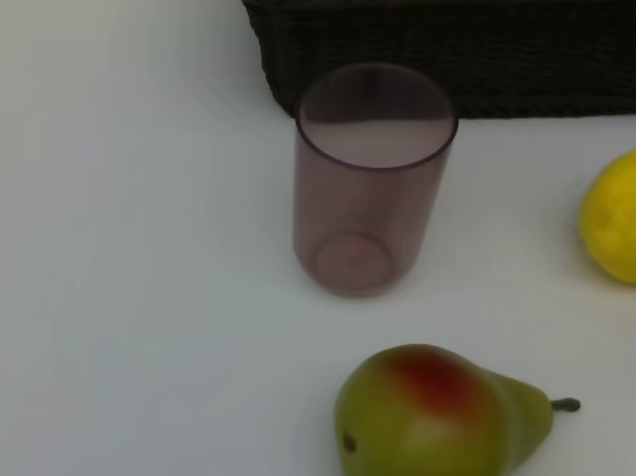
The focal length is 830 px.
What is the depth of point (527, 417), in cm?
30.4
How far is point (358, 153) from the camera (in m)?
0.349
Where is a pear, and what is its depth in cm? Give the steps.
Position in the image: (432, 435)
Edge pixels: (336, 399), (509, 471)
Size in pixels = √((509 − 336)² + (471 − 399)²) = 187 px
Actual size ≈ 6.2 cm
Distance from the camera = focal length × actual size / size in pixels = 830 × 6.2 / 187 = 27.5 cm
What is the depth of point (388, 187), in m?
0.305
